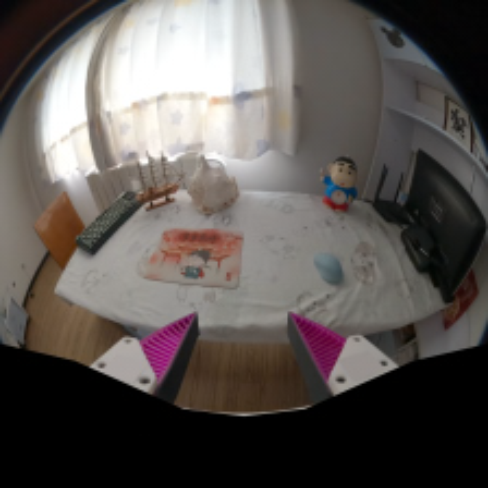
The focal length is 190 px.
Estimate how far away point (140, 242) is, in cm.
55.2
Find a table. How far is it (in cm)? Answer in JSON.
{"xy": [262, 295], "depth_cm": 44.0}
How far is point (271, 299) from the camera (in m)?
0.43
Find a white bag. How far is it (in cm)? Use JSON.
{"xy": [212, 186], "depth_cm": 62.0}
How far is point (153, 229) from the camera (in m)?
0.60
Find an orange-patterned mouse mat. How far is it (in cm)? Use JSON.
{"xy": [197, 258], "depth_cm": 51.8}
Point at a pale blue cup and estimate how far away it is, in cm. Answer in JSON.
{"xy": [330, 266], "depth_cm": 46.0}
